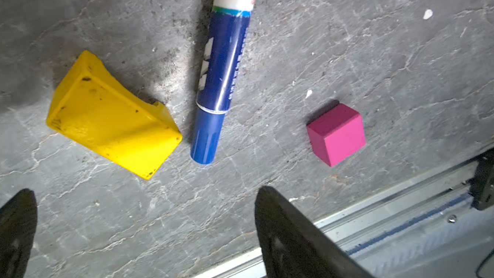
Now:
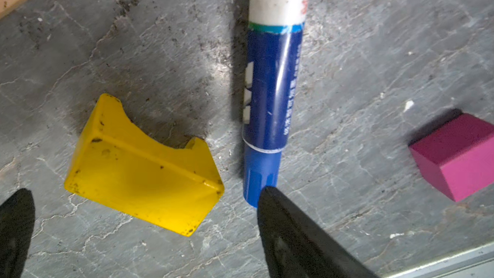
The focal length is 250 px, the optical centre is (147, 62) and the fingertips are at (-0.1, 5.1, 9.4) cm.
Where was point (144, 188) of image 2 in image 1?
[118, 131]
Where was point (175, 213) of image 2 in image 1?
[140, 158]
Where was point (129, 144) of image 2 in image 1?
[112, 87]
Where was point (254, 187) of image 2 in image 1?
[200, 147]
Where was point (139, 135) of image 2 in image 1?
[118, 85]
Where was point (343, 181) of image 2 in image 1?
[262, 151]
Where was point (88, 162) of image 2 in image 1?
[75, 99]
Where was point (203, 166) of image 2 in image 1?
[167, 119]
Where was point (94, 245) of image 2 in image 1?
[48, 205]
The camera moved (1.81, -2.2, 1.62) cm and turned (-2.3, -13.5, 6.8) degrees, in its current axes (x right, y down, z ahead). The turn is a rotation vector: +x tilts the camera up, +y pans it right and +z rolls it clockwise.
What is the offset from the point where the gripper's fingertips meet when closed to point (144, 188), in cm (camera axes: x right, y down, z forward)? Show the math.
In image 1: (118, 131)
Lens distortion: small
Corrected for the turn = (118, 131) rotated by (2.3, 13.5, -6.8) degrees = (185, 120)
Shift in y = 120 - 188 = -68 px
Pixels from centre = 120 - 62 = 58 px
Depth = (focal length · move down - pixels from centre · move ahead) / shift = (250 · (-2.2) - 58 · 1.62) / (-68) = (-550 - 93.96) / (-68) = -643.96 / (-68) = 9.5 cm
Right of the camera ≈ -0.1 cm
Down from the camera ≈ 4.5 cm
Offset = (right, down, depth) - fingertips = (-0.1, 4.5, 9.5) - (-0.1, 5.1, 9.4) = (0.0, -0.6, 0.1) cm
Would the fingertips close on that exact spot? yes
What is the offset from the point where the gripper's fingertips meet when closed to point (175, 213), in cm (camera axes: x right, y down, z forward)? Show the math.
In image 1: (140, 158)
Lens distortion: small
Corrected for the turn = (140, 158) rotated by (2.3, 13.5, -6.8) degrees = (210, 146)
Shift in y = 146 - 213 = -67 px
Pixels from centre = 146 - 62 = 84 px
Depth = (focal length · move down - pixels from centre · move ahead) / shift = (250 · (-2.2) - 84 · 1.62) / (-67) = (-550 - 136.08) / (-67) = -686.08 / (-67) = 10.2 cm
Right of the camera ≈ 1.2 cm
Down from the camera ≈ 5.8 cm
Offset = (right, down, depth) - fingertips = (1.2, 5.8, 10.2) - (-0.1, 5.1, 9.4) = (1.3, 0.7, 0.8) cm
Would the fingertips close on that exact spot? yes
